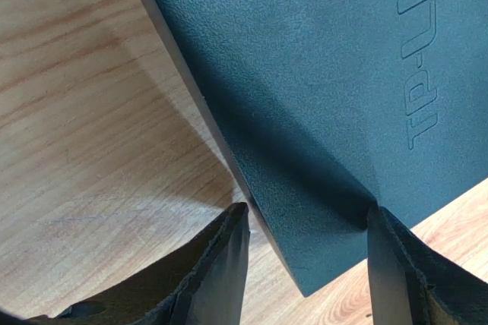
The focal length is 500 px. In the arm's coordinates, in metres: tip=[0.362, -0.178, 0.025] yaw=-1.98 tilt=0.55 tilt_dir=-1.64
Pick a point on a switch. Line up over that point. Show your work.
Switch: pixel (331, 48)
Going straight down, the gripper lands at: (306, 217)
Error right in the image ≈ 0.001 m
Error up in the image ≈ 0.061 m
Image right, in the arm's axes = (cos(yaw), sin(yaw)) = (cos(-1.98), sin(-1.98)) = (-0.398, -0.917)
Image up, in the arm's axes = (-sin(yaw), cos(yaw)) = (0.917, -0.398)
Move = error right × image right + error up × image up = 0.001 × (-0.398, -0.917) + 0.061 × (0.917, -0.398) = (0.056, -0.025) m
Target = tip + move = (0.362, -0.178) + (0.056, -0.025) = (0.418, -0.203) m
Distance to move = √(0.056² + (-0.025)²) = 0.061 m
Lined up already (within 0.02 m)? 0.061 ≥ 0.02, so no
